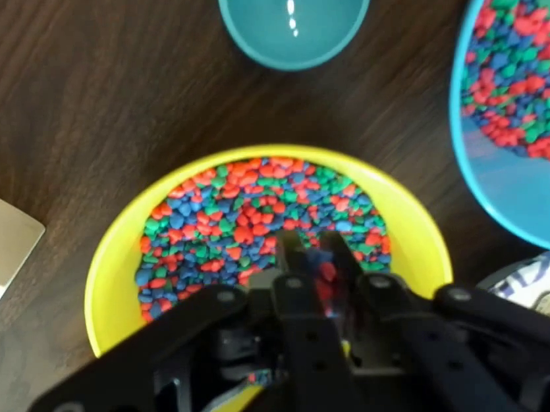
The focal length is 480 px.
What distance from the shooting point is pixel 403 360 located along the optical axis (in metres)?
0.100

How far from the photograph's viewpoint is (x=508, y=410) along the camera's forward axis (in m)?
0.079

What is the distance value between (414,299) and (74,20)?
0.659 feet

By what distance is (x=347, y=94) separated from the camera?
0.258 m

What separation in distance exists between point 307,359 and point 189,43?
0.189m

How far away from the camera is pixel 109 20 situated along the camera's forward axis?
228mm

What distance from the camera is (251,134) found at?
263mm

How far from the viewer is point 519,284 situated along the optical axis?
0.873 feet

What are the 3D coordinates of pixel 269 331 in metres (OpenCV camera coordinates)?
(-0.002, 0.032, 0.122)

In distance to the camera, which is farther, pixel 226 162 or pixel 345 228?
pixel 345 228

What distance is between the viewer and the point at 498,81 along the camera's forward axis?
0.812 ft

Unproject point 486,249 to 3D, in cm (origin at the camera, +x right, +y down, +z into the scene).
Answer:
(12.9, 2.7, 31.3)

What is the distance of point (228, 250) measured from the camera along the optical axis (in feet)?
0.814

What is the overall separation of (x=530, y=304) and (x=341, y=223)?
0.510 feet

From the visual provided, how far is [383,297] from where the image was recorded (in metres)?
0.124

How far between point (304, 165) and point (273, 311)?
0.354ft

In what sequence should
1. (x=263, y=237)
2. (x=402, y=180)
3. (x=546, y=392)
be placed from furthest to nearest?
1. (x=402, y=180)
2. (x=263, y=237)
3. (x=546, y=392)

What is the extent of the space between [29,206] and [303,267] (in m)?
0.198

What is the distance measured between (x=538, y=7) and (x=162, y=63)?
0.572 feet

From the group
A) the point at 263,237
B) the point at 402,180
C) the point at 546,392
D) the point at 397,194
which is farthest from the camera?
the point at 402,180

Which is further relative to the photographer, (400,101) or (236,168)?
(400,101)

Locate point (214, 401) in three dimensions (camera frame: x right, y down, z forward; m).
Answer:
(-0.015, 0.047, 0.115)

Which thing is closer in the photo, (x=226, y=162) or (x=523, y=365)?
(x=523, y=365)
